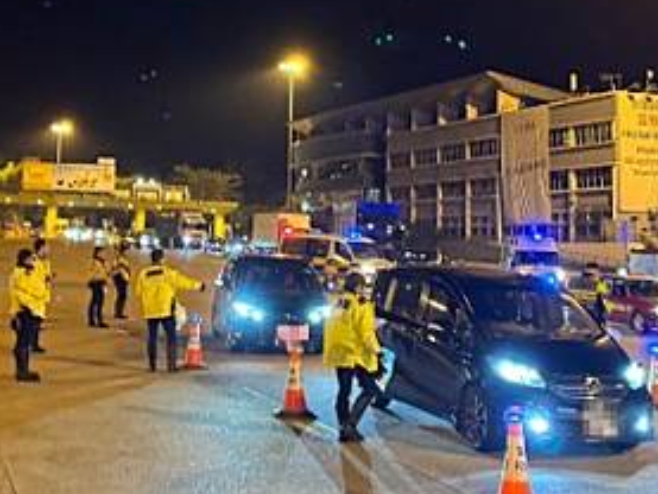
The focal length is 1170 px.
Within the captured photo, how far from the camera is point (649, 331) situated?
24972 millimetres

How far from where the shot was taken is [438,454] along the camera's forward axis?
10.4 m

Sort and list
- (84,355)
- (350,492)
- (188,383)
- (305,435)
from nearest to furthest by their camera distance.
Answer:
(350,492)
(305,435)
(188,383)
(84,355)

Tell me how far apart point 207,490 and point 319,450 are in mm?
1829

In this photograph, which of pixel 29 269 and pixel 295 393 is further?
pixel 29 269

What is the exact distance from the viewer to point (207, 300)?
30.6m

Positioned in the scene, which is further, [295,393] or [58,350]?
[58,350]

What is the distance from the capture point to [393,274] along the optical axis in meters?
13.2

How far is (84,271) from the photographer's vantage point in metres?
44.0

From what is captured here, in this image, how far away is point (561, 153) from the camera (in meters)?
70.5

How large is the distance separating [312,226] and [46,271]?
4426 cm

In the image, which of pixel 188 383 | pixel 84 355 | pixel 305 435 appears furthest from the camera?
pixel 84 355

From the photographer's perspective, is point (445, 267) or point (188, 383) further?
point (188, 383)

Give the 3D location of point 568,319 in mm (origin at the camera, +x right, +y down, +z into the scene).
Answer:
(2444, 737, 11910)

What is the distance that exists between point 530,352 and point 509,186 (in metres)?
67.2

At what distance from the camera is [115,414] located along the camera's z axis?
12.5 meters

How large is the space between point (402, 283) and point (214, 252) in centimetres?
5662

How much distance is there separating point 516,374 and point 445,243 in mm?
50225

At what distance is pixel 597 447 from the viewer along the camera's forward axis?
10.6 m

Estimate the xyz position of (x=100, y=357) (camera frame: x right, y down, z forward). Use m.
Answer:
(-3.43, 1.66, 17.88)

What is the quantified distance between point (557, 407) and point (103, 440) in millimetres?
4154

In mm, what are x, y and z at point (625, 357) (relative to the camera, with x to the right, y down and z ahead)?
(2778, 1033, 10931)

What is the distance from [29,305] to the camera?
15039mm
